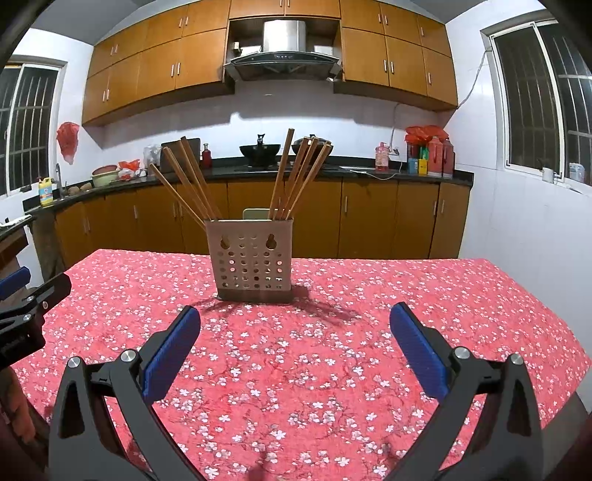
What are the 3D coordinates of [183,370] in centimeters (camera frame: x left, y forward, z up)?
(13.6, 22.1, -15.9)

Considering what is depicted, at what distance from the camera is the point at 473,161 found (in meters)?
1.395

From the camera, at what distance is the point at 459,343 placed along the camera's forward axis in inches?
9.75

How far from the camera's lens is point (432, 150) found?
1.564 metres

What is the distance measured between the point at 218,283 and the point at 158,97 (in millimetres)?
1945

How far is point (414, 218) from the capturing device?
154.2 cm

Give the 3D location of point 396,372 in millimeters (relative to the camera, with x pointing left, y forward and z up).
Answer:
(-122, 224, -160)

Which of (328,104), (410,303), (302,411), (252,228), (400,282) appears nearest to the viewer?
(302,411)

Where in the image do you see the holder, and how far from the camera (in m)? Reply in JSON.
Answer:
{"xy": [254, 257], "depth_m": 0.340}

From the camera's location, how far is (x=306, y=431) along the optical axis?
162mm

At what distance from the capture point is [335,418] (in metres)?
0.175

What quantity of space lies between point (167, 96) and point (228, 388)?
82.40 inches

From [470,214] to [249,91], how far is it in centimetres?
218.8

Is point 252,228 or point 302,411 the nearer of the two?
point 302,411

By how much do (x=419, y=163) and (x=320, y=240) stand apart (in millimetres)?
1163

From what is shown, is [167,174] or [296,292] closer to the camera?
[296,292]

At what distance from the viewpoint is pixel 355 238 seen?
1585 mm

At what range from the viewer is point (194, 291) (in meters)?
0.388
